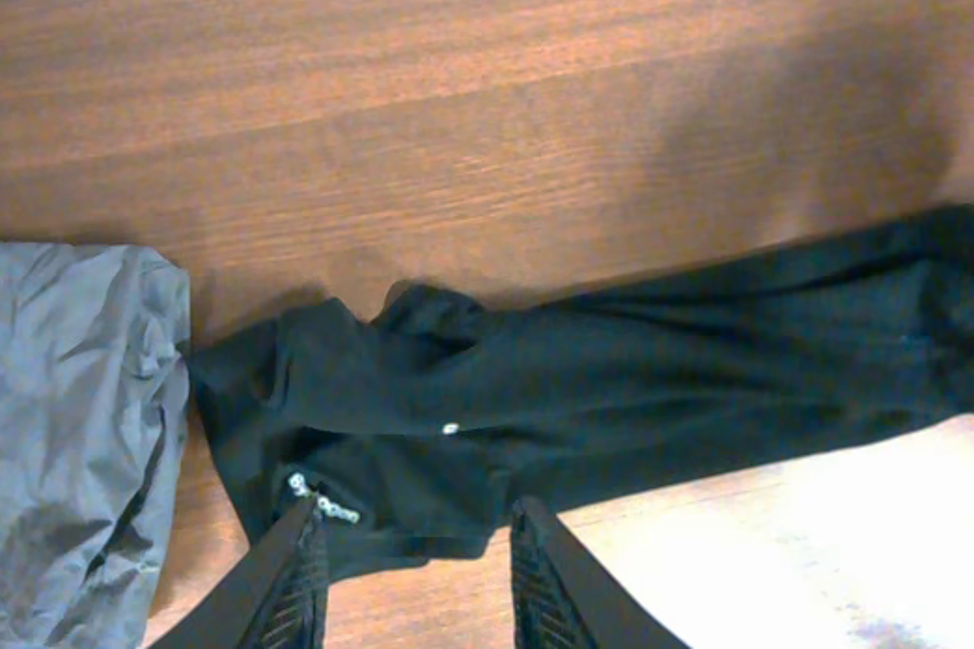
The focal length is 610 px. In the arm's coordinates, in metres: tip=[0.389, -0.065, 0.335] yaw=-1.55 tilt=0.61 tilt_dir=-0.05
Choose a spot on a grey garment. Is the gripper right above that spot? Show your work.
Grey garment: at (4, 368)
Spot straight below the gripper: (399, 436)
Error right in the picture ≈ -0.258 m
Error up in the picture ≈ 0.041 m
Picture right, in the arm's axes = (cos(yaw), sin(yaw)) = (cos(-1.55), sin(-1.55)) = (0.021, -1.000)
Picture up, in the arm's axes = (-sin(yaw), cos(yaw)) = (1.000, 0.021)
Move = error right × picture right + error up × picture up = -0.258 × (0.021, -1.000) + 0.041 × (1.000, 0.021) = (0.036, 0.259) m
Goal = tip + move = (0.389, -0.065) + (0.036, 0.259) = (0.425, 0.194) m
Length of the move = √(0.036² + 0.259²) = 0.261 m
Lined up (within 0.02 m)? 0.261 ≥ 0.02, so no
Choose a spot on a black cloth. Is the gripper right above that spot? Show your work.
Black cloth: at (808, 349)
Spot straight below the gripper: (399, 436)
Error right in the picture ≈ 0.294 m
Error up in the picture ≈ 0.060 m
Picture right, in the arm's axes = (cos(yaw), sin(yaw)) = (cos(-1.55), sin(-1.55)) = (0.021, -1.000)
Picture up, in the arm's axes = (-sin(yaw), cos(yaw)) = (1.000, 0.021)
Move = error right × picture right + error up × picture up = 0.294 × (0.021, -1.000) + 0.060 × (1.000, 0.021) = (0.066, -0.293) m
Goal = tip + move = (0.389, -0.065) + (0.066, -0.293) = (0.455, -0.358) m
Length of the move = √(0.066² + (-0.293)²) = 0.300 m
Lined up (within 0.02 m)? 0.300 ≥ 0.02, so no
